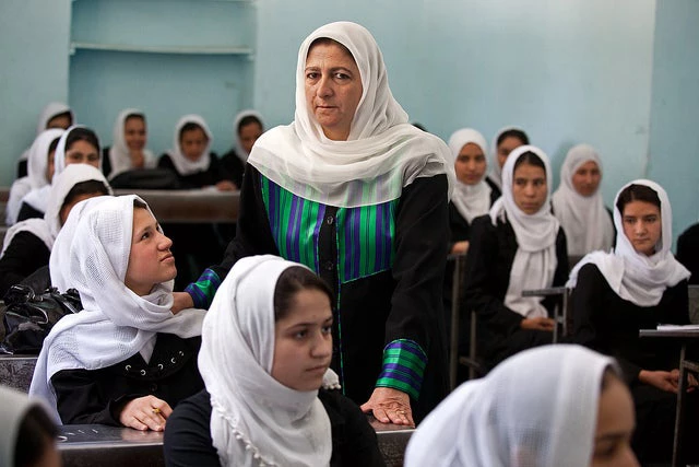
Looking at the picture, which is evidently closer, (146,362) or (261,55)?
(146,362)

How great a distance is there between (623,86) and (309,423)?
538 cm

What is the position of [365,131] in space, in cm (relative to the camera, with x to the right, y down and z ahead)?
(4, -24, 290)

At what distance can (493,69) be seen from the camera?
27.1ft

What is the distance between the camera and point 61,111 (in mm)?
8258

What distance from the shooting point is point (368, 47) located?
2.88 metres

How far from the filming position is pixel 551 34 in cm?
786

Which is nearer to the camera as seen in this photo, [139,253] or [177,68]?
[139,253]

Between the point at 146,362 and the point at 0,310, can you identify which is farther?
the point at 0,310

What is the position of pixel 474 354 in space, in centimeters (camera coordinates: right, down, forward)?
(57, 55, 555)

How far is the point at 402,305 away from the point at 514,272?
3.08 meters

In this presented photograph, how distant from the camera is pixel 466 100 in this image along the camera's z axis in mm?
8430

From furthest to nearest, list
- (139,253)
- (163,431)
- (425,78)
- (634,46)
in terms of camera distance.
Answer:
(425,78) > (634,46) > (139,253) > (163,431)

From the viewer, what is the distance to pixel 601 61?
7.33 m

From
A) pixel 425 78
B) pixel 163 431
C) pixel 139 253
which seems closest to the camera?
pixel 163 431

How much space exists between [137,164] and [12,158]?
2.88 ft

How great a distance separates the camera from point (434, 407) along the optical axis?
9.06ft

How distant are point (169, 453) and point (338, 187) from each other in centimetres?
96

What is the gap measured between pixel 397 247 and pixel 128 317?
63cm

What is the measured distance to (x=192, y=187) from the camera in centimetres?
872

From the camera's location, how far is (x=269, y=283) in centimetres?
205

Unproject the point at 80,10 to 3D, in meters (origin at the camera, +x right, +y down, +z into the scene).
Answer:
(-2.01, -1.66, 9.16)

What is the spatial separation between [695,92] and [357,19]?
8.45 feet
